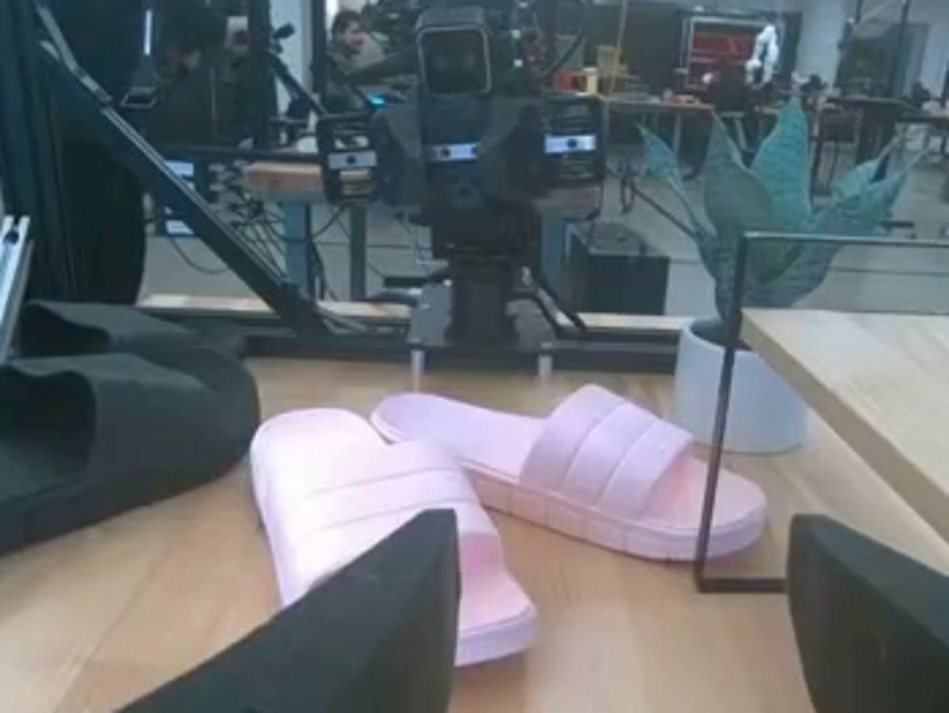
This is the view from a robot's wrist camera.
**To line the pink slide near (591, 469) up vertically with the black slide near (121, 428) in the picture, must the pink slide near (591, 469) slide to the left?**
Yes.

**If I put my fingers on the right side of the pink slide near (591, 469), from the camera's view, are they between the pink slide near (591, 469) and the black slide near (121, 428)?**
No.

